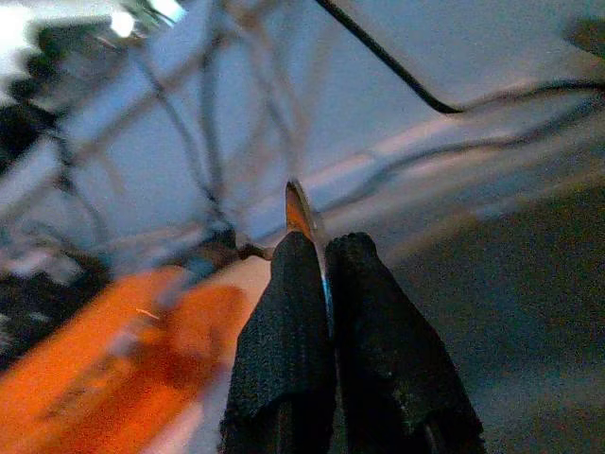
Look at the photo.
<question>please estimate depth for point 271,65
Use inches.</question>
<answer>13.2</answer>
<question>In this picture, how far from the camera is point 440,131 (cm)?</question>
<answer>32.3</answer>
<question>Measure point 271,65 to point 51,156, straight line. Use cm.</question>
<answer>34.3</answer>
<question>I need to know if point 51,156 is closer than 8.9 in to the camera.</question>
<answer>No</answer>
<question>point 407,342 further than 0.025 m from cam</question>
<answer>Yes</answer>
